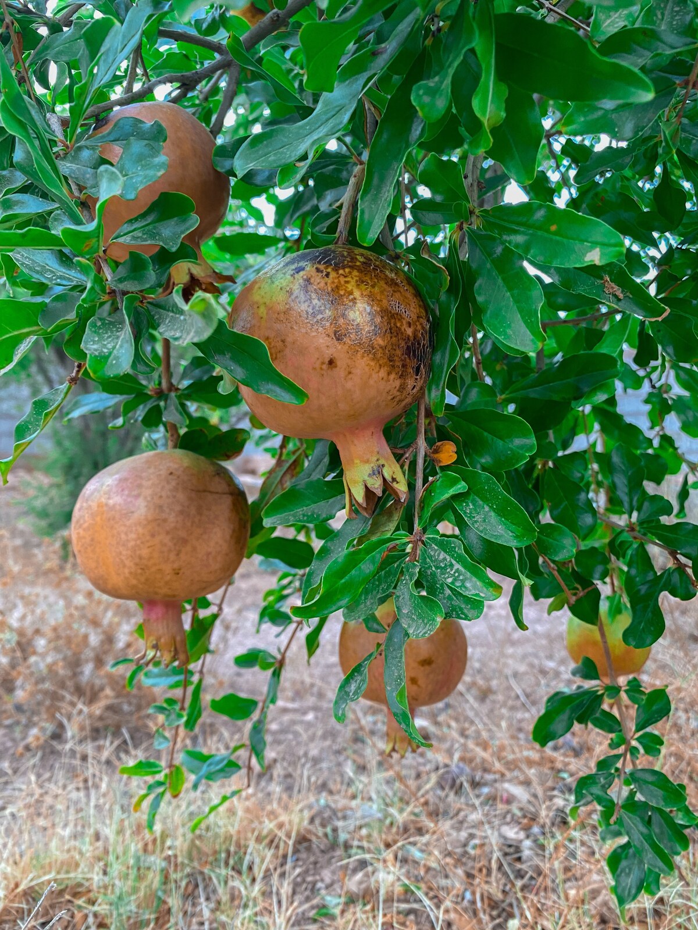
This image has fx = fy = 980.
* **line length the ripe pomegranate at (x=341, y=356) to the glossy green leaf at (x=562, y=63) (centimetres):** 14.2
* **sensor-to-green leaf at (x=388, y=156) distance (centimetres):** 39.6
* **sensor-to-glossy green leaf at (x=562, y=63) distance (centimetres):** 34.9
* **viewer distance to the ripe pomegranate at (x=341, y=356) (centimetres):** 41.7
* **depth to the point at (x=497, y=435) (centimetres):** 47.5
